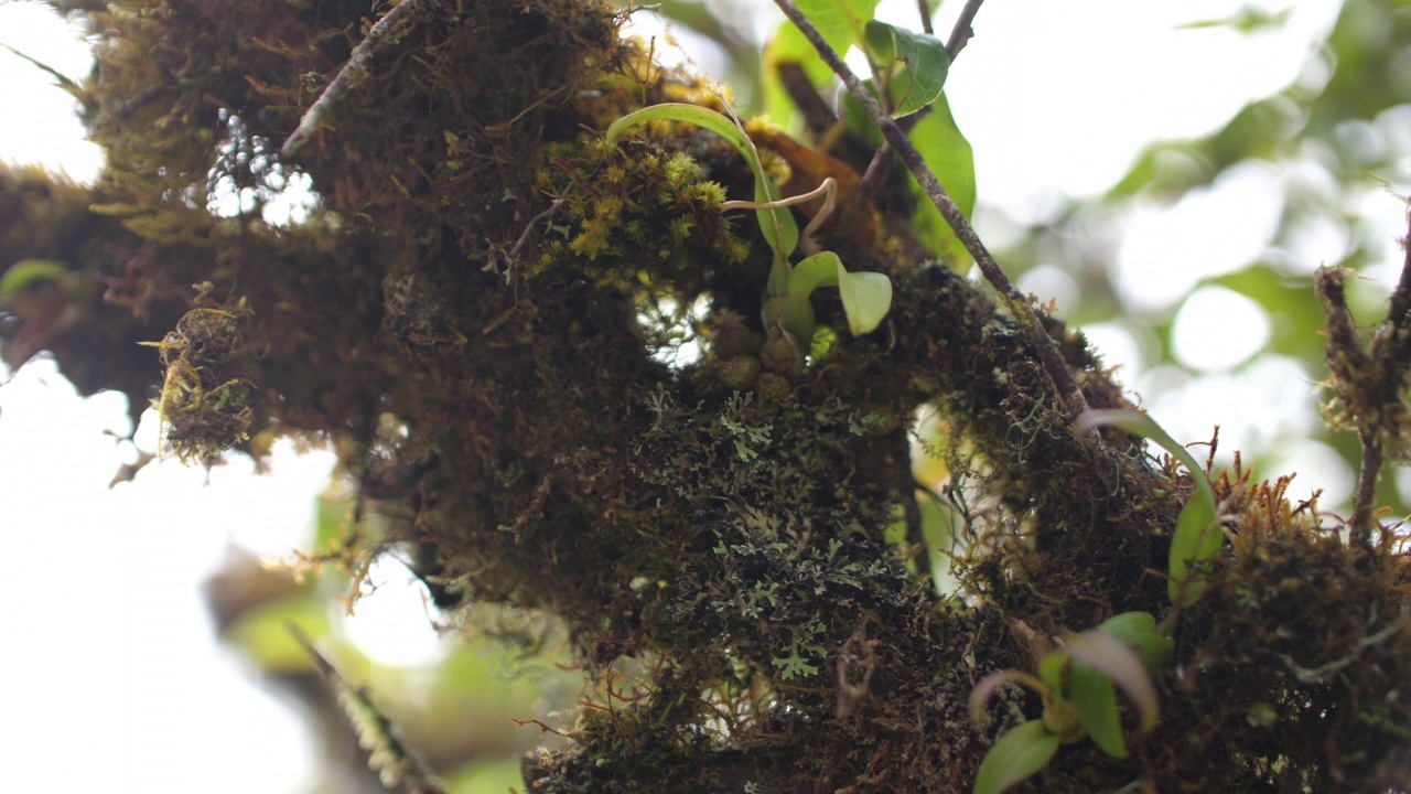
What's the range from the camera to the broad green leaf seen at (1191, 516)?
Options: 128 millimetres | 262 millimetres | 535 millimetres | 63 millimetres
262 millimetres
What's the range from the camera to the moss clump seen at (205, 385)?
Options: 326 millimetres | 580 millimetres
326 millimetres
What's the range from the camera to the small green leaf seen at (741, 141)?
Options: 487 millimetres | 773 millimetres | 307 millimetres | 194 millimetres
307 millimetres
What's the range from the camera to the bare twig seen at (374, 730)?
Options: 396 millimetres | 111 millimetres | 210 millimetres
396 millimetres
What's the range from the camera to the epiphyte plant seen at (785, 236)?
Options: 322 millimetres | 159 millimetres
322 millimetres
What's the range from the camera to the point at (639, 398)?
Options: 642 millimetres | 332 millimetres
332 millimetres
